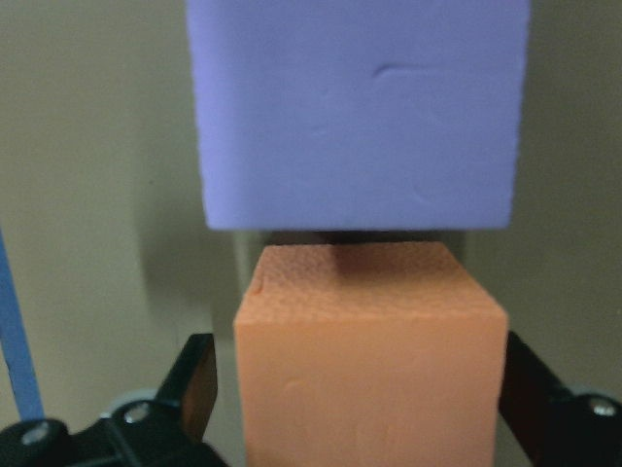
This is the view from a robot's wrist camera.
> What's the fingertip-to-target distance if the target is the purple block at pixel <362, 114> (inches)?
Looks like 3.8 inches.
